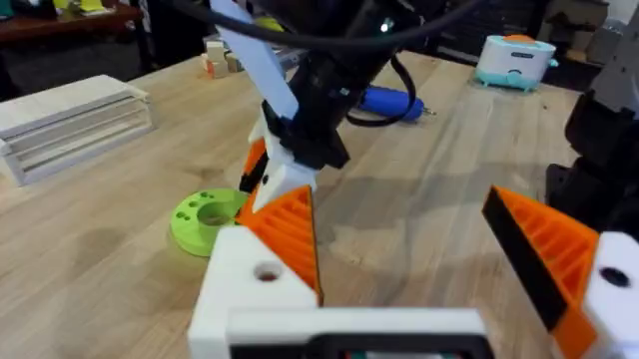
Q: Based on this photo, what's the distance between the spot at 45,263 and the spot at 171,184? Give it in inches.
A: The 3D distance between the spot at 45,263 and the spot at 171,184 comes to 5.8 inches.
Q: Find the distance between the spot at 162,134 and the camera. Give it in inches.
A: The z-distance from the camera to the spot at 162,134 is 20.7 inches.
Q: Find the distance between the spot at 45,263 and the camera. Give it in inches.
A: The distance from the camera to the spot at 45,263 is 13.2 inches.
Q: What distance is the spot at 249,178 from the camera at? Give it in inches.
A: The estimated depth of the spot at 249,178 from the camera is 14.4 inches.
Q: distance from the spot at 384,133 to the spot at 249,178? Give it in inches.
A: Taking depth into account, the spot at 384,133 and the spot at 249,178 are 11.4 inches apart.
